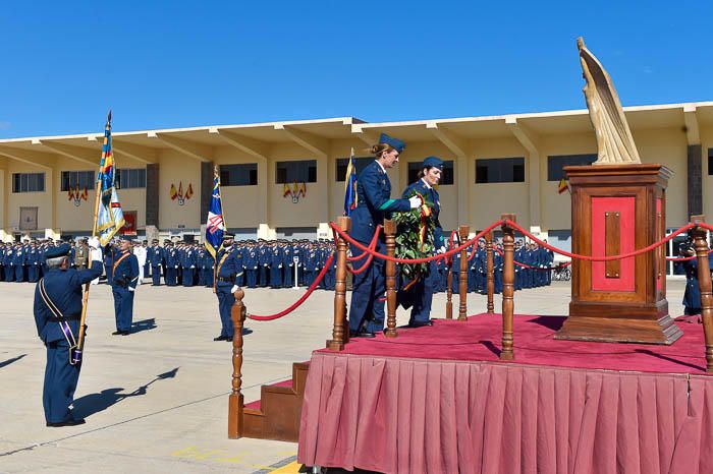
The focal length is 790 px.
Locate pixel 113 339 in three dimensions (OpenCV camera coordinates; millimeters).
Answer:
(-3937, 1659, 12758)

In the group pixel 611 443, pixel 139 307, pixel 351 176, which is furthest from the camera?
pixel 351 176

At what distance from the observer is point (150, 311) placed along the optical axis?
17797 mm

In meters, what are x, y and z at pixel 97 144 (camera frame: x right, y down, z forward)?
(-12.15, -4.32, 36.91)

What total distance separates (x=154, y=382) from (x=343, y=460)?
414cm

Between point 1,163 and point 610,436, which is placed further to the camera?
point 1,163

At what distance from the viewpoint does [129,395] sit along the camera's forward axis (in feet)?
26.4

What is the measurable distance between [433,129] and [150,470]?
25869mm

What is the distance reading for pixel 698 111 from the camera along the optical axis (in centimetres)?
2694

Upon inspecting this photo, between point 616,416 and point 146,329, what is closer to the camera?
point 616,416

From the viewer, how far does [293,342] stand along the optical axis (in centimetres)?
1205

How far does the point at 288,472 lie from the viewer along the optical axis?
534cm

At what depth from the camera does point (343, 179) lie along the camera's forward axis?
114 feet

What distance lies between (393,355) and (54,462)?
252 centimetres

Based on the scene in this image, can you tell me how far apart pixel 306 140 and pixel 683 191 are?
49.7 ft

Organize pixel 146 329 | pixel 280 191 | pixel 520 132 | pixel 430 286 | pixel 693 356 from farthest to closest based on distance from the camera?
pixel 280 191 > pixel 520 132 > pixel 146 329 > pixel 430 286 > pixel 693 356

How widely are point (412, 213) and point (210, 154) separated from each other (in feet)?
101

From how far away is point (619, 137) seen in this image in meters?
6.51

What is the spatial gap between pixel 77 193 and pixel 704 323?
38.6m

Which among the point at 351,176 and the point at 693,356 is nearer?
the point at 693,356

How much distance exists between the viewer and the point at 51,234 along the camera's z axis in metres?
40.1

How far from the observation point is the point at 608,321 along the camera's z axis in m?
6.23

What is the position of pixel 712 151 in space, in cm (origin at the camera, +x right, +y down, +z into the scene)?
(1326, -321, 2933)
